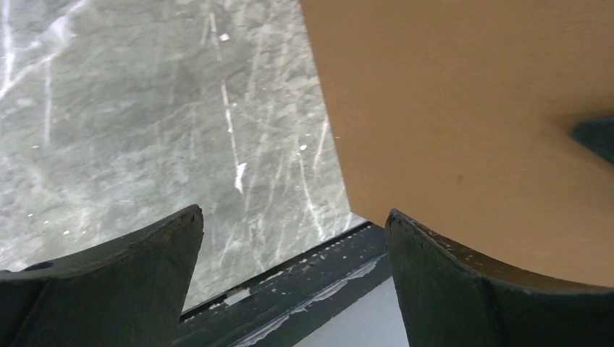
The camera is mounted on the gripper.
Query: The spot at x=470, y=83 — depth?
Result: 0.204 meters.
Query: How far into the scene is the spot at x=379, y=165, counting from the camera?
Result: 0.334 meters.
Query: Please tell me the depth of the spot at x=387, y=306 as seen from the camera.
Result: 0.542 meters.
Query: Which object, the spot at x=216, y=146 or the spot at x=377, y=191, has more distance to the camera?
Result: The spot at x=377, y=191.
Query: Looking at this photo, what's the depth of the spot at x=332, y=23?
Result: 0.293 meters.
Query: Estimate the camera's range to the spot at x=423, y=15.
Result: 0.211 meters.
